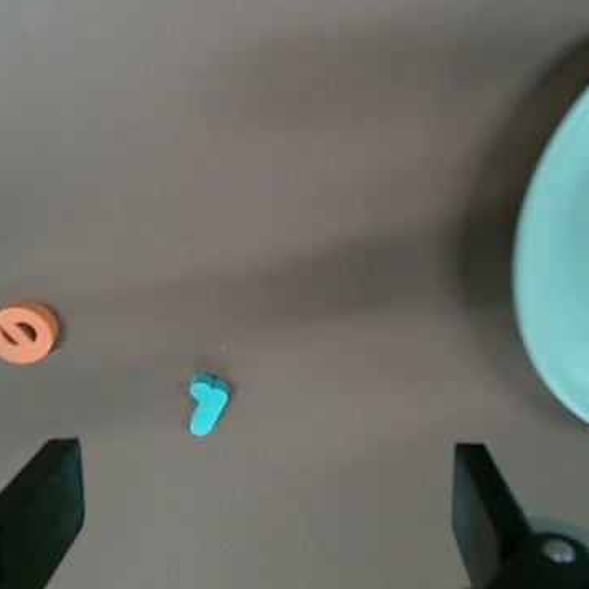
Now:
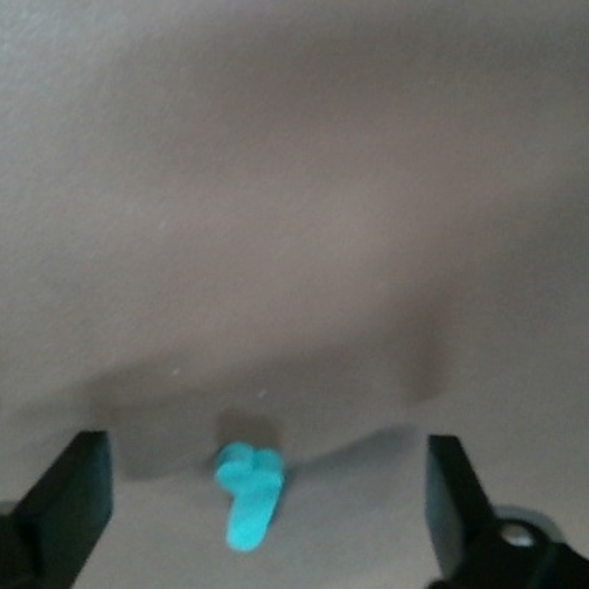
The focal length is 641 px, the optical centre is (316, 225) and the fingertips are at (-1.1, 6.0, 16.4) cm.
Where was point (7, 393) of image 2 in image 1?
[76, 325]
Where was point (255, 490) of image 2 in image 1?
[211, 399]
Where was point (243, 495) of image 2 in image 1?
[204, 402]
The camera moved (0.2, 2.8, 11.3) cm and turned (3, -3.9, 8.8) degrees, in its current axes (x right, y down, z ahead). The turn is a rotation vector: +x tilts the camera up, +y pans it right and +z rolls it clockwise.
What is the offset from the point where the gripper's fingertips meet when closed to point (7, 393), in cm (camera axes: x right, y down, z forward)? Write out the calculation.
Same point in image 1: (76, 325)
Lens distortion: small
With the camera's turn undone = (76, 325) rotated by (-3, 3.9, -8.8) degrees = (142, 389)
Disparity in x = 142 − 7 = 135 px
Pixels from centre = 142 − 316 = -174 px
Depth = (focal length × move right − pixels from centre × move ahead) ÷ disparity = (641 × 0.2 − (-174) × 11.3) ÷ 135 = (128.2 − (-1966.2)) ÷ 135 = 2094.4 ÷ 135 = 15.5 cm
Right of the camera = (x − centre x) × depth ÷ focal length = (7 − 316) × 15.5 ÷ 641 = -7.5 cm
Down from the camera = (y − centre y) × depth ÷ focal length = (393 − 225) × 15.5 ÷ 641 = 4.1 cm
Offset = (right, down, depth) − fingertips = (-7.5, 4.1, 15.5) − (-1.1, 6.0, 16.4) = (-6.4, -1.9, -0.9) cm
Would closing now pinch that exact spot? no
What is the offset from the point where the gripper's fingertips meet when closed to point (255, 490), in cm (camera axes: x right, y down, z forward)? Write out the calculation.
Same point in image 1: (211, 399)
Lens distortion: small
With the camera's turn undone = (211, 399) rotated by (-3, 3.9, -8.8) degrees = (284, 445)
Disparity in y = 445 − 490 = -45 px
Pixels from centre = 445 − 225 = 220 px
Depth = (focal length × move down − pixels from centre × move ahead) ÷ disparity = (641 × 2.8 − 220 × 11.3) ÷ (-45) = (1794.8 − 2486) ÷ (-45) = -691.2 ÷ (-45) = 15.4 cm
Right of the camera = (x − centre x) × depth ÷ focal length = (255 − 316) × 15.4 ÷ 641 = -1.5 cm
Down from the camera = (y − centre y) × depth ÷ focal length = (490 − 225) × 15.4 ÷ 641 = 6.4 cm
Offset = (right, down, depth) − fingertips = (-1.5, 6.4, 15.4) − (-1.1, 6.0, 16.4) = (-0.4, 0.4, -1.0) cm
Would closing now pinch that exact spot? yes
